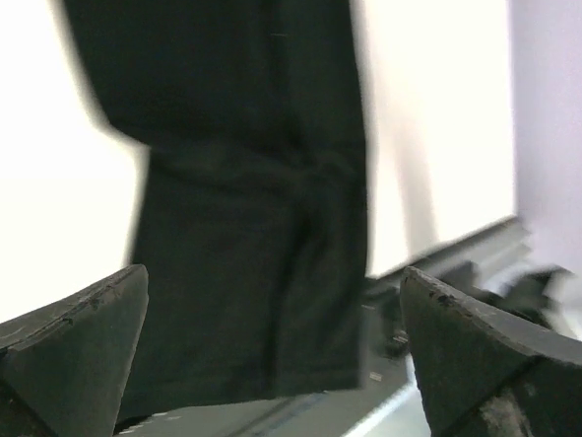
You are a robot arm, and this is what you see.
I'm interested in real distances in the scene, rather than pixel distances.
dist the spot at column 210, row 184 to the spot at column 40, row 100: 117 millimetres
depth difference (the spot at column 210, row 184 farther than the spot at column 40, row 100): 73 millimetres
the spot at column 89, row 251-the spot at column 529, row 70 closer to camera: the spot at column 89, row 251
depth of the spot at column 84, row 267: 249 millimetres
the spot at column 89, row 251–the spot at column 84, row 267 distance: 10 millimetres
the spot at column 484, row 225 to the spot at column 304, row 283 dist: 361 millimetres
